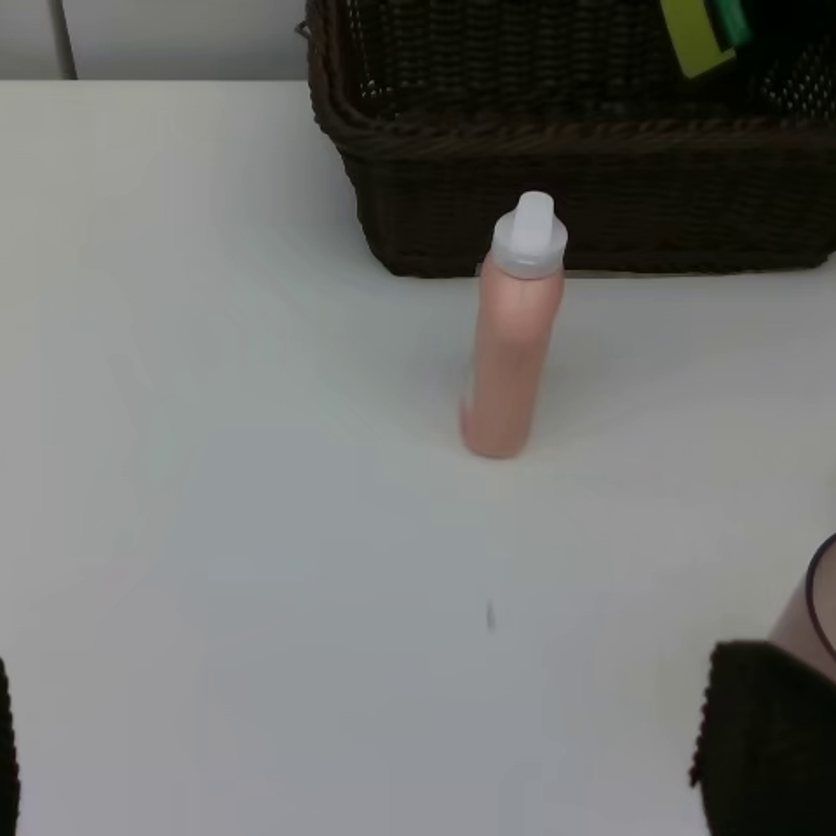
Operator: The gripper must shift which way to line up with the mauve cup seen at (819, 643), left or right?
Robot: Right
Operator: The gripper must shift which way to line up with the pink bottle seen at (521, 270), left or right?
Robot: Right
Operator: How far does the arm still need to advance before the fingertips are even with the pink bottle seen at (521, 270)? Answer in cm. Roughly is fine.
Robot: 28 cm
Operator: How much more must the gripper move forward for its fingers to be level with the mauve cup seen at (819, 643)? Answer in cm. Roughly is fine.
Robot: 14 cm
